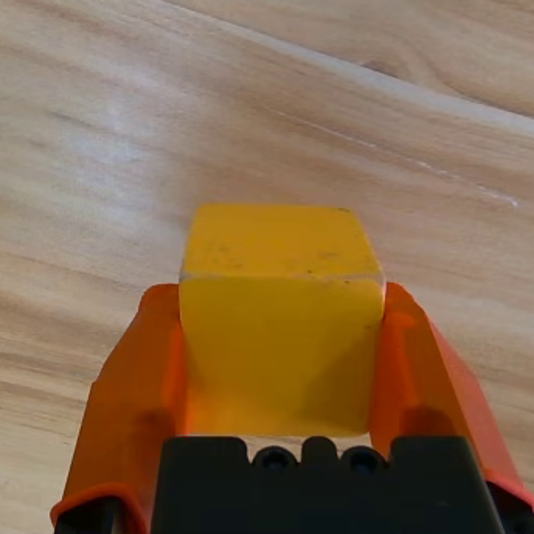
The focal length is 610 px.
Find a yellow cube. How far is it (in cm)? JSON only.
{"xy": [283, 281], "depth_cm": 11.9}
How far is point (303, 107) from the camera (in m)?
0.160
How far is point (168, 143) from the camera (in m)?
0.163
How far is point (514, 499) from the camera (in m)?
0.089
